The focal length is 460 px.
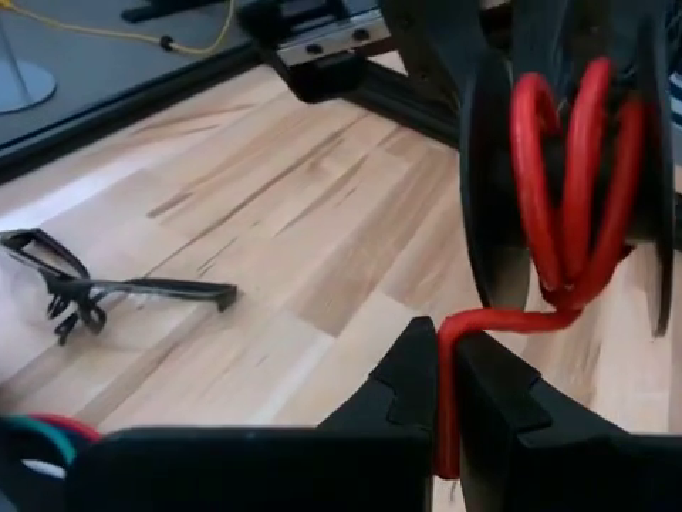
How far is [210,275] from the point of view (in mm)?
328

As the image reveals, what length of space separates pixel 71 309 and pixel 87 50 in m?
2.466

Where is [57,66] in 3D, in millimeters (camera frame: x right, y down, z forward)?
(-1250, -842, 2161)

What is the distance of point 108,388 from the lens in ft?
0.864

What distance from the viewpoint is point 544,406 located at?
6.1 cm

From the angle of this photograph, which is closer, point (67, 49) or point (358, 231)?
point (358, 231)

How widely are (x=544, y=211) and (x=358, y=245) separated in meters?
0.283

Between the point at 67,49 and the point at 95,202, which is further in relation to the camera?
the point at 67,49

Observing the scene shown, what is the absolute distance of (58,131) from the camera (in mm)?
387

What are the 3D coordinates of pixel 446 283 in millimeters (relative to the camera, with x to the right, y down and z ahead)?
(82, 21, 350)

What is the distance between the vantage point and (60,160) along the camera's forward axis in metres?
0.391

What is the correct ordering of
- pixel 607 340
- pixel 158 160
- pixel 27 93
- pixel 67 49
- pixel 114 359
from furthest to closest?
pixel 67 49, pixel 27 93, pixel 158 160, pixel 607 340, pixel 114 359

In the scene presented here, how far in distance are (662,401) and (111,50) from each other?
8.712 ft

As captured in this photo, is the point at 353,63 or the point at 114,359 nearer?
the point at 353,63

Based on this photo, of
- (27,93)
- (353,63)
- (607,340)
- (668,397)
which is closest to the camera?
(353,63)

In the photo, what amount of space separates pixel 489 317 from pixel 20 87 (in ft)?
7.946

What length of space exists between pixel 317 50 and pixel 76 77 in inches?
92.53

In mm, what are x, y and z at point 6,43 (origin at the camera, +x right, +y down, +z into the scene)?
(-1469, -939, 2176)

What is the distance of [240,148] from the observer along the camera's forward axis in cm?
43.7

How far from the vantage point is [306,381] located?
0.917 feet

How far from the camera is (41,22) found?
7.963 feet

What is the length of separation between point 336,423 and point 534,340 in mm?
299

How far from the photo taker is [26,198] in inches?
14.07
